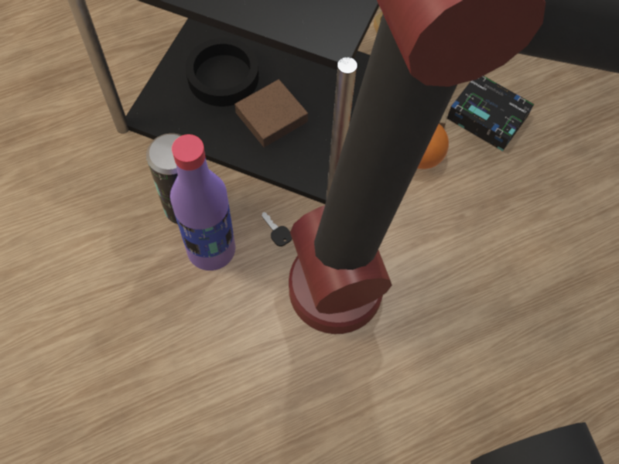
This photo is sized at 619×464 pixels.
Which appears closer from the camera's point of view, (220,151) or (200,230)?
(200,230)

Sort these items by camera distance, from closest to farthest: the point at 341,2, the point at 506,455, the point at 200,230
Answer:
the point at 506,455
the point at 341,2
the point at 200,230

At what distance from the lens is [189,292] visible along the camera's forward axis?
2.915 ft

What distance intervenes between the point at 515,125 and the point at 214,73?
40.9cm

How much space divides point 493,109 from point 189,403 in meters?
0.537

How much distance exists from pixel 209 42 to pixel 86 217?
0.290 metres

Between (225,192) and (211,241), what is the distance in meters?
0.070

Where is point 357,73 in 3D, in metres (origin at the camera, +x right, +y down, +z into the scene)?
(0.065, -0.219, 1.020)

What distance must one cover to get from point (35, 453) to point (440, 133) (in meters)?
0.601

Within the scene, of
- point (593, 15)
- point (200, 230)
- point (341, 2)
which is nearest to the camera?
point (593, 15)

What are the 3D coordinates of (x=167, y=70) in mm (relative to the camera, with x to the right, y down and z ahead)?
(-194, -221, 1015)

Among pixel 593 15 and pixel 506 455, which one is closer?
pixel 506 455

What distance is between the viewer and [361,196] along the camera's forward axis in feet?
2.069

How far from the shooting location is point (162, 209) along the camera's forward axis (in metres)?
0.936

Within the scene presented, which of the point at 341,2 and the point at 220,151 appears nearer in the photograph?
the point at 341,2

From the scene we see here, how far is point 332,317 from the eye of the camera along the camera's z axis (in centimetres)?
84.2

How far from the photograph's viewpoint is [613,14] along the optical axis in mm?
475

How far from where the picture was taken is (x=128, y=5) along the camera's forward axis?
107.9cm

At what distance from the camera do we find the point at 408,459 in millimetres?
810

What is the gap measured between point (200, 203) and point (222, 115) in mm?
256

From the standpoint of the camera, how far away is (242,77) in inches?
39.85

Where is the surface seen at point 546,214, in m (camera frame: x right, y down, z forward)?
(0.302, -0.022, 0.945)

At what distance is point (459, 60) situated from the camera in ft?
1.488
